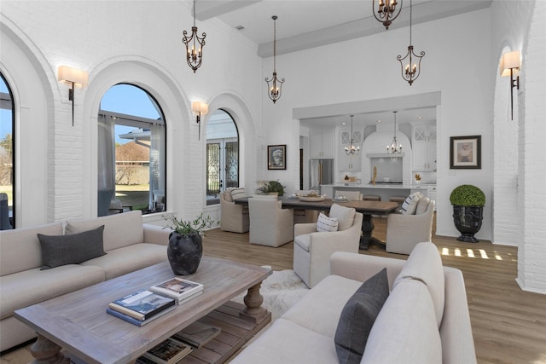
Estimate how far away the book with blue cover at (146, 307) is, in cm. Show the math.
Opposite edges: (108, 306), (175, 302)
Real span ≈ 39.1 cm
Apparent span = √((175 − 108)² + (306 − 302)²) = 67 px
Focal length ≈ 310 px
Depth = focal length × real span / apparent span = 310 × 39.1 / 67 = 180.9 cm
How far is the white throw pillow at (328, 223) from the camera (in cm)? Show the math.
Opposite edges: (316, 222), (338, 222)
Real span ≈ 24.9 cm
Apparent span = 338 − 316 = 22 px
Depth = focal length × real span / apparent span = 310 × 24.9 / 22 = 350.9 cm
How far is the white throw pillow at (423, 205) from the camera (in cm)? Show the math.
Opposite edges: (425, 196), (418, 214)
Real span ≈ 28.5 cm
Apparent span = √((425 − 418)² + (214 − 196)²) = 19 px
Depth = focal length × real span / apparent span = 310 × 28.5 / 19 = 465.0 cm
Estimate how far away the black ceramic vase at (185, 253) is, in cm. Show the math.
Opposite edges: (185, 233), (185, 275)
Real span ≈ 31.9 cm
Apparent span = 275 − 233 = 42 px
Depth = focal length × real span / apparent span = 310 × 31.9 / 42 = 235.5 cm
